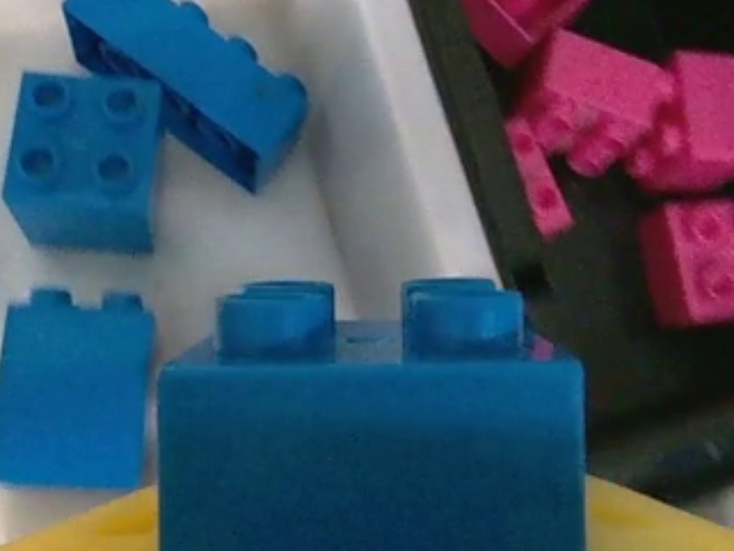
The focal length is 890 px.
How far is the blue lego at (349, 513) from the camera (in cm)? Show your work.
True size ~ 3.1 cm
Endpoints: (161, 515), (586, 511)
Size in the image = sqrt((586 - 161)**2 + (515 - 511)**2) = 425 px
Depth = focal length * true size / size in the image = 890 * 3.1 / 425 = 6.5 cm
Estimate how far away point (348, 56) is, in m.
0.197
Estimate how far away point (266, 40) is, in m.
0.257
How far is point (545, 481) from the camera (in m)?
0.065
